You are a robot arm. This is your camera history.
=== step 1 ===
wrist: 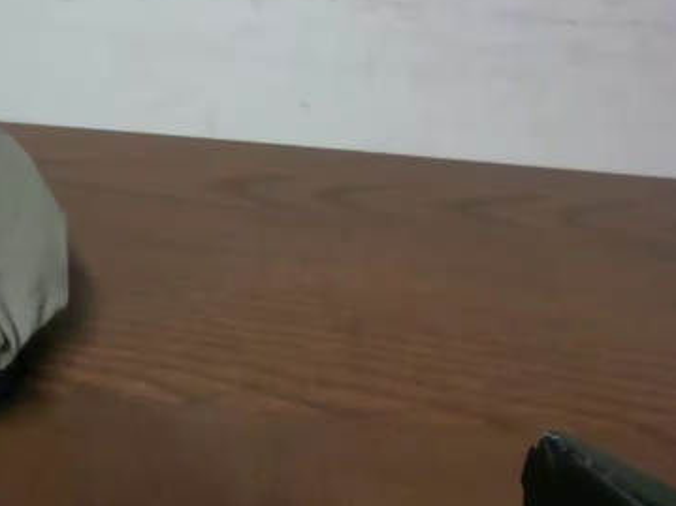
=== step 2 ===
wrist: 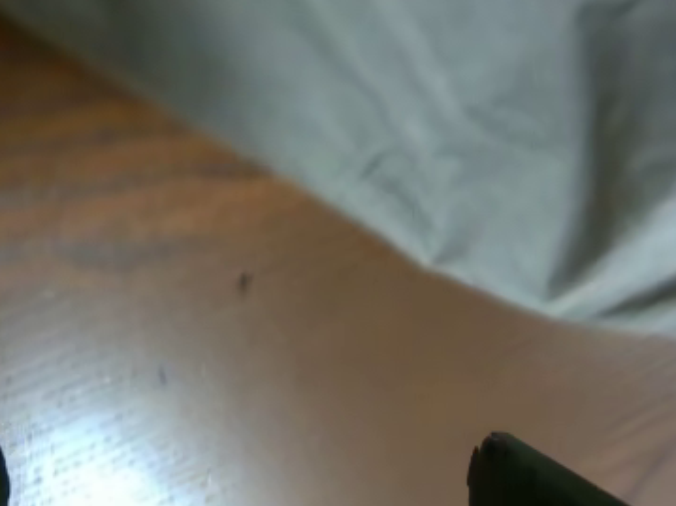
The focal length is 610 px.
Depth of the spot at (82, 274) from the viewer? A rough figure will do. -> approximately 16 centimeters
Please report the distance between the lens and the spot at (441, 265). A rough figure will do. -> approximately 23 centimeters
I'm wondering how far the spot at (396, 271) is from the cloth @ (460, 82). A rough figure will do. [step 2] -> approximately 7 centimeters
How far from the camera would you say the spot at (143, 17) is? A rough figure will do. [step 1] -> approximately 55 centimeters
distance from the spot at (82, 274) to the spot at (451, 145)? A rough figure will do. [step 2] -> approximately 13 centimeters
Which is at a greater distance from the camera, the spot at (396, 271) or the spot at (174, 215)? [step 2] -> the spot at (396, 271)
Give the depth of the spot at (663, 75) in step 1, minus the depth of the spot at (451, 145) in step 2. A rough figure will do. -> 39 centimeters
